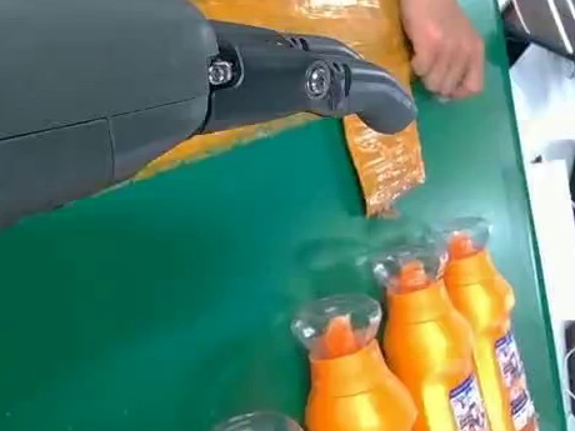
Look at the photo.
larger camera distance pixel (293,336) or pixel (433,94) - Pixel (433,94).
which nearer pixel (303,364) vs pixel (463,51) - Pixel (303,364).
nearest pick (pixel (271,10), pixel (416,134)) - Pixel (271,10).
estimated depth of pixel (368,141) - 44 cm.
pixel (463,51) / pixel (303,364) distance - 33 cm.
